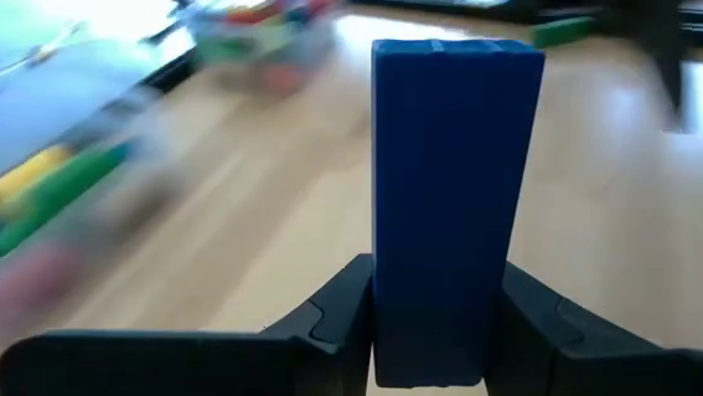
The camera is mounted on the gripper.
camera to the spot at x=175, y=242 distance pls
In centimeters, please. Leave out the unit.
32.6
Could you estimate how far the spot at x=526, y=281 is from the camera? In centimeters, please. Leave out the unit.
8.0
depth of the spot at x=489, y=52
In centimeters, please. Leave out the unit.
6.0
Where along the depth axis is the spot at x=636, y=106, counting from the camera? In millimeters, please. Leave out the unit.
401
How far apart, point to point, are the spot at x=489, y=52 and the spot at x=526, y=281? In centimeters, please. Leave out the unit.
4.7
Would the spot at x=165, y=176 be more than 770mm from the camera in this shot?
No.
